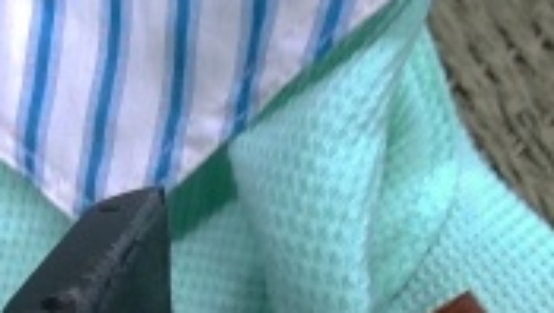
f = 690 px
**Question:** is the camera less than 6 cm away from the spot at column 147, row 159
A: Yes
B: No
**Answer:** B

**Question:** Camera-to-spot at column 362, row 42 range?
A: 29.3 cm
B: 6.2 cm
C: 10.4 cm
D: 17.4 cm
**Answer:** C

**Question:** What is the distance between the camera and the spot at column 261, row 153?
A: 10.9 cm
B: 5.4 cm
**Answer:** A

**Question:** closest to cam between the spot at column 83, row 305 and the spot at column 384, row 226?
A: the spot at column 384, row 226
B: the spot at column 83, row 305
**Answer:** B

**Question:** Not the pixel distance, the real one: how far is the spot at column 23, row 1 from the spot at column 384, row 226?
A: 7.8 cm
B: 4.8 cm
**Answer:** A

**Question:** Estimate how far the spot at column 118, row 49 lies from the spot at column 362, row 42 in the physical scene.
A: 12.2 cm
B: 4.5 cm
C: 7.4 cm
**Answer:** B

